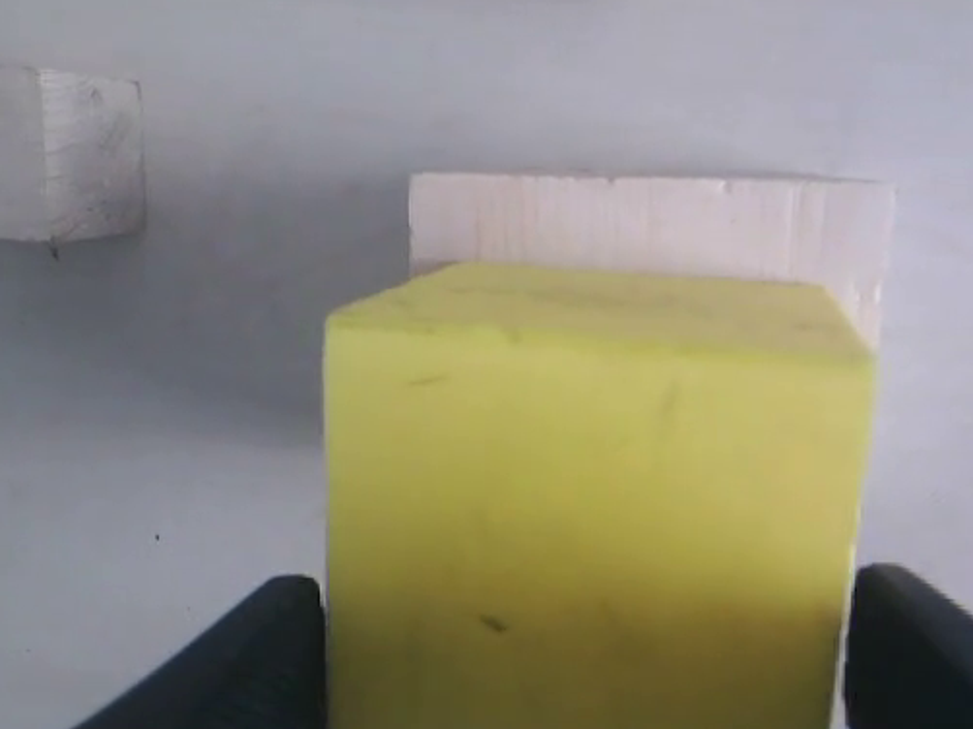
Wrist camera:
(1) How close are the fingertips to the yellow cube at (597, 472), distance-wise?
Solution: About 1.2 in
